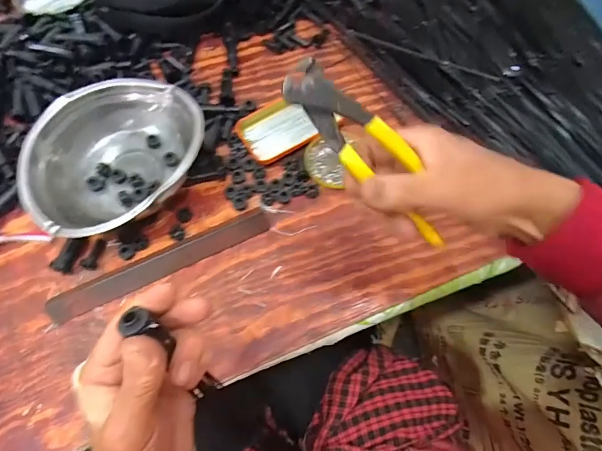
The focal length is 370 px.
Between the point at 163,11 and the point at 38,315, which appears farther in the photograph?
the point at 163,11

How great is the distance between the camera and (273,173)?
1.606 feet

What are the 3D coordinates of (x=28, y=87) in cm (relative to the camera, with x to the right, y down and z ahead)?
(-39.7, -20.2, 54.5)

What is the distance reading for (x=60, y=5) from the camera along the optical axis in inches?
27.08

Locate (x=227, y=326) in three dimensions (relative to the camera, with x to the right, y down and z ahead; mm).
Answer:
(-82, 112, 416)

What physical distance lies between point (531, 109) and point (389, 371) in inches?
15.97

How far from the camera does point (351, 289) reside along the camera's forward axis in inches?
17.14

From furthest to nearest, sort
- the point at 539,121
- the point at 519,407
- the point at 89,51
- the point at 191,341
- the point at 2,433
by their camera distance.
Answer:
the point at 519,407 → the point at 89,51 → the point at 539,121 → the point at 2,433 → the point at 191,341

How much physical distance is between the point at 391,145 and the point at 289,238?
23.5cm

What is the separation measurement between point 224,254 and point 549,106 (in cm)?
46.3

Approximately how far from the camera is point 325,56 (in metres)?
0.586

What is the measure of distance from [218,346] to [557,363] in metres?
0.628

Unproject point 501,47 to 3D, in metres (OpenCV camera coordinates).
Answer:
(0.281, -0.250, 0.526)

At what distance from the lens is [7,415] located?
1.290 feet

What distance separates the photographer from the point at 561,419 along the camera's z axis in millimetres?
619

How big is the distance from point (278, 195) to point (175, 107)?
17.9 centimetres

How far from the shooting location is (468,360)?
0.882 m

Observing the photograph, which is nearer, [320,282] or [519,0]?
[320,282]

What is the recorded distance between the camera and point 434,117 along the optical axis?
0.523 m

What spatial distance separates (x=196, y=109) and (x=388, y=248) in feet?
0.938

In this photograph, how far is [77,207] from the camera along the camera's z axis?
45.9 cm

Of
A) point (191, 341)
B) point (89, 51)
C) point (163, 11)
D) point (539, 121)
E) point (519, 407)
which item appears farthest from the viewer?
point (519, 407)
